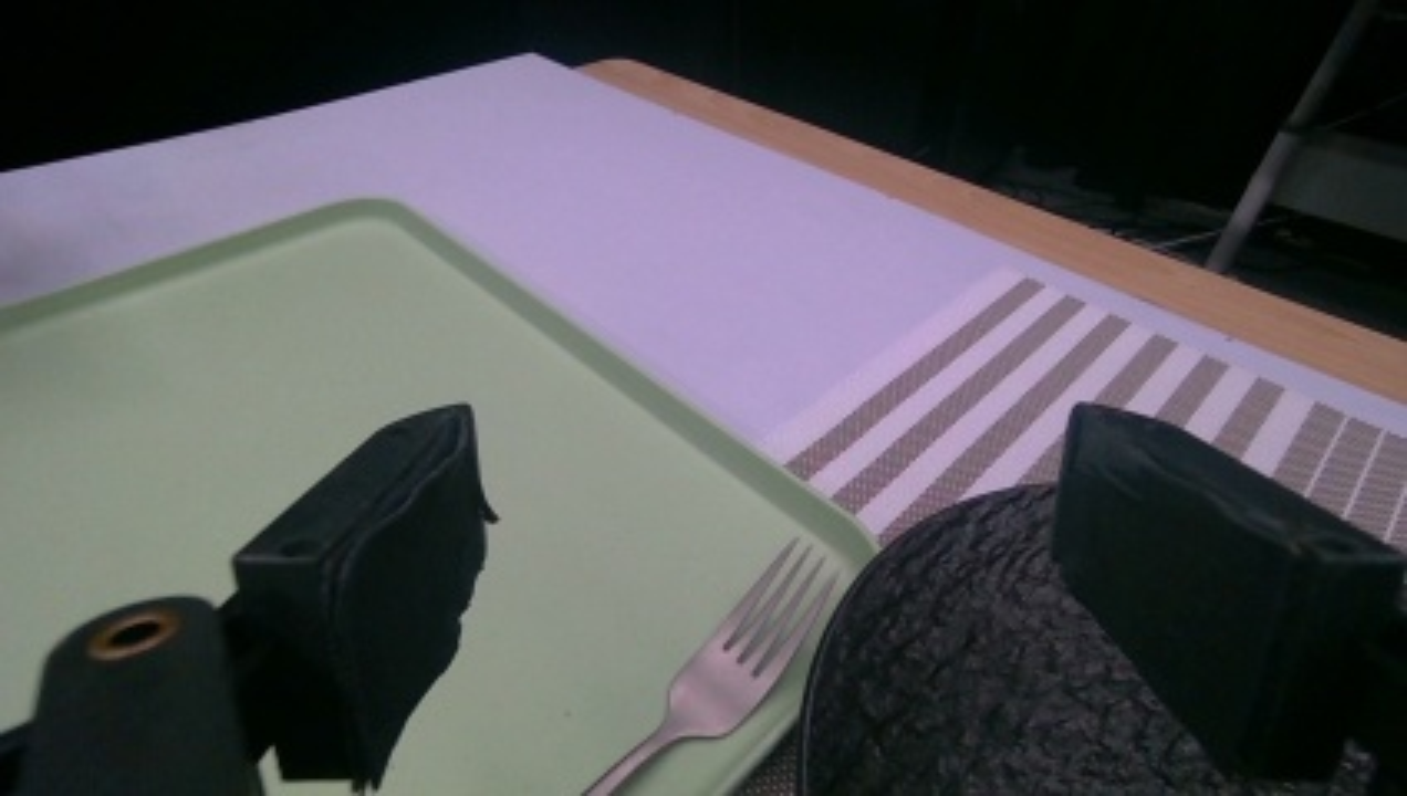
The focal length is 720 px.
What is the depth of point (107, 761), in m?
0.05
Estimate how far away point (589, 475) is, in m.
0.27
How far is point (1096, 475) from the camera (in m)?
0.08
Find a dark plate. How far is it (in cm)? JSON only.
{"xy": [980, 694], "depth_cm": 19.8}
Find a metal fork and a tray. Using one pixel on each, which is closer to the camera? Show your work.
Metal fork: at (725, 681), depth: about 21.0 cm
Tray: at (204, 373), depth: about 31.4 cm
Depths: 21.0 < 31.4
Closer to the camera: metal fork
